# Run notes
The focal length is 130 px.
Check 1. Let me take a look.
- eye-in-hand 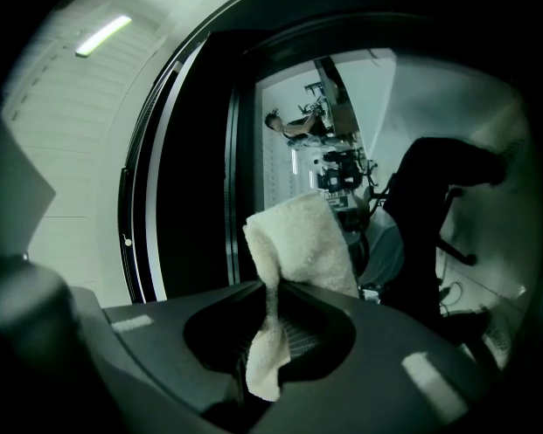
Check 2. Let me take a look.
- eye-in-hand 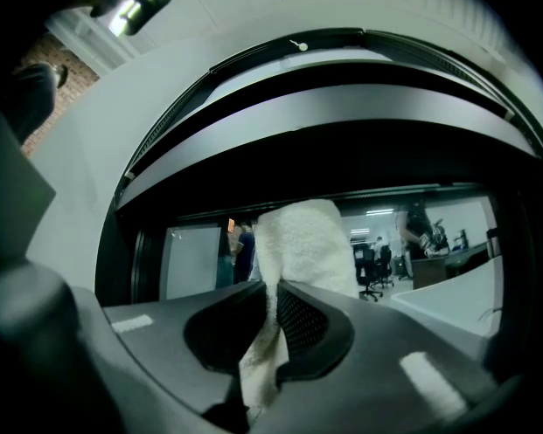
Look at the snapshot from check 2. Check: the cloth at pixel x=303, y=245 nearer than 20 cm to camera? Yes.
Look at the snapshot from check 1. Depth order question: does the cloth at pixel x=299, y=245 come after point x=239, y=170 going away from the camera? No.
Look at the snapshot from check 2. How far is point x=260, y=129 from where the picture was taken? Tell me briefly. About 8.7 cm.
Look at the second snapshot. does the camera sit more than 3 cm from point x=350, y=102 Yes.
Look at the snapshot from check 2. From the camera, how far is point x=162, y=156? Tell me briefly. Maybe 16.2 cm.
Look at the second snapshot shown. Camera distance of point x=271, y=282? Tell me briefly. I'd estimate 10.4 cm.
